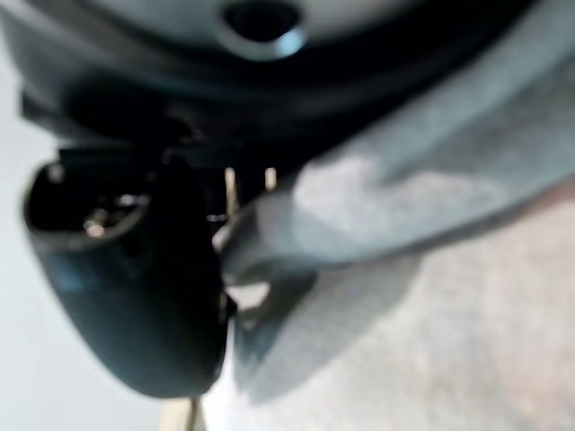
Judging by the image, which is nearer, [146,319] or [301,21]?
[301,21]

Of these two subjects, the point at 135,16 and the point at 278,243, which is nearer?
the point at 135,16

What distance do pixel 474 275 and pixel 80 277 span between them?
97 mm

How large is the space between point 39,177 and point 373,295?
0.093 m

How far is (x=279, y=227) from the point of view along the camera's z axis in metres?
0.075

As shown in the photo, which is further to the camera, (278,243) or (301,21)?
(278,243)

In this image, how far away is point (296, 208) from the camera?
0.233 feet

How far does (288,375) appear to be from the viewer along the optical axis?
0.265 feet

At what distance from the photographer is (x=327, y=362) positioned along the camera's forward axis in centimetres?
7.6

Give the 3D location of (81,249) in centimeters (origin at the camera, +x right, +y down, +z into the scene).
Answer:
(-4.9, 0.6, 6.4)

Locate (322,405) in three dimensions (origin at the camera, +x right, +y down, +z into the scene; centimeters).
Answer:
(1.0, 5.0, 7.5)

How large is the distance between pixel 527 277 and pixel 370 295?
0.115 feet

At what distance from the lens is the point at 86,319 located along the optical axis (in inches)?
2.88

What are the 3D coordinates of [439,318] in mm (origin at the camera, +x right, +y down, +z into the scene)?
(38, 23, 67)

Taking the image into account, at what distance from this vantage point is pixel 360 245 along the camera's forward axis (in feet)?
0.228

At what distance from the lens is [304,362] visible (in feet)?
0.261

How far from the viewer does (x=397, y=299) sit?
7.2 centimetres

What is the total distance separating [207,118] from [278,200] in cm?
2.8

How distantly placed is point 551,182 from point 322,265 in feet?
0.180

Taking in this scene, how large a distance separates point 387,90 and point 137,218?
0.221 feet

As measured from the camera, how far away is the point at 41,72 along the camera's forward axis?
6.1 centimetres
